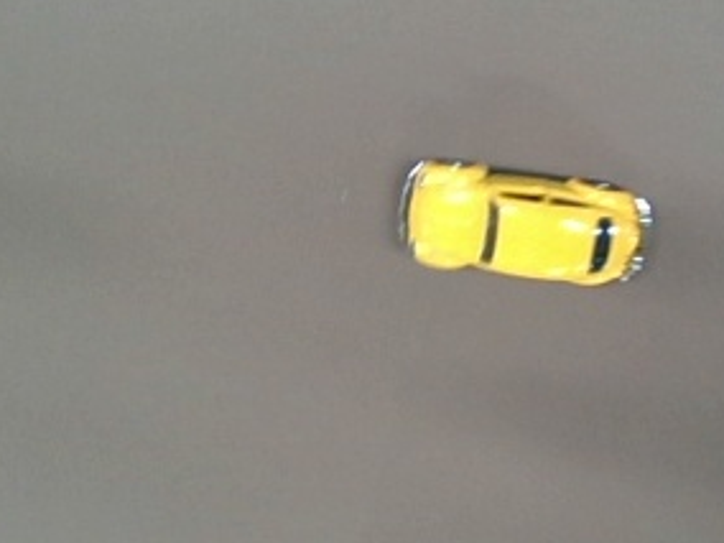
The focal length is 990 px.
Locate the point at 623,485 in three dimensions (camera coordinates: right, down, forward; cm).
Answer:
(13.3, 10.9, 49.2)

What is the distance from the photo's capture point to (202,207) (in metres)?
0.475

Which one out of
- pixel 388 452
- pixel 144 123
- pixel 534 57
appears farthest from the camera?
pixel 388 452

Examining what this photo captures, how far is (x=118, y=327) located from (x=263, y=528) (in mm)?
130

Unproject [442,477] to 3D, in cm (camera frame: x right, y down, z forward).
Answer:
(4.2, 10.6, 50.4)

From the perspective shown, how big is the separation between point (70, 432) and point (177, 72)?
196 mm

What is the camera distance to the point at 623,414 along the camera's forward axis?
1.575 feet

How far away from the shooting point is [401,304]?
1.568 ft

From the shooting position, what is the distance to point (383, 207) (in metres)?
0.465

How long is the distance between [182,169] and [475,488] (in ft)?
0.705

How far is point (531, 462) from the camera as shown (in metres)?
0.495

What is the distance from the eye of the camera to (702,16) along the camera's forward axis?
418 millimetres

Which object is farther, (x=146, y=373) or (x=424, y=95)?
(x=146, y=373)

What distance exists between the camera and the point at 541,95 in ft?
1.440

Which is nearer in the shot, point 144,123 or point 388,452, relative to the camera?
point 144,123

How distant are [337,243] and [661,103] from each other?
0.535ft

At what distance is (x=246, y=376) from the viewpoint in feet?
1.638

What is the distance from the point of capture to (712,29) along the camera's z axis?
1.376ft

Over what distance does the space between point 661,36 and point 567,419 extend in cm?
19.0

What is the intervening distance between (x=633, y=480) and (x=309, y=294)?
18.9 centimetres

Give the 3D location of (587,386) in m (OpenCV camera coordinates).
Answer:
(0.112, 0.057, 0.478)

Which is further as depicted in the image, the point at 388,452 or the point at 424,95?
the point at 388,452

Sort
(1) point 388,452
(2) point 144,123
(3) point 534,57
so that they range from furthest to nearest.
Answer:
(1) point 388,452 > (2) point 144,123 > (3) point 534,57
